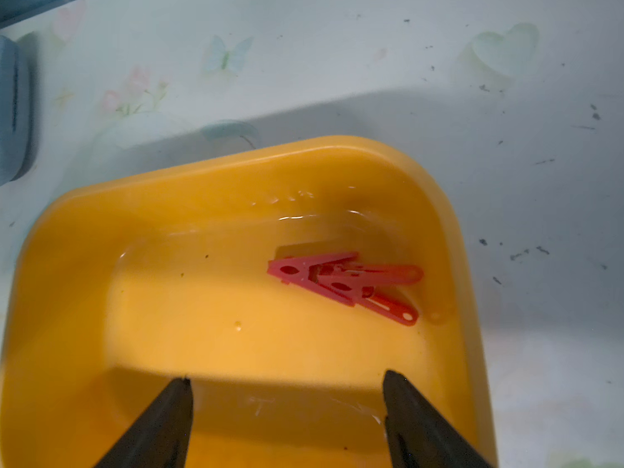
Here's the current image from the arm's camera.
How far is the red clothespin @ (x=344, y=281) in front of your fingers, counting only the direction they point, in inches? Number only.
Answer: 2.7
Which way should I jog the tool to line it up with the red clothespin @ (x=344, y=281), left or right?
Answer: right
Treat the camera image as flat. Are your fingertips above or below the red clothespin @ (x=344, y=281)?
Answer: below
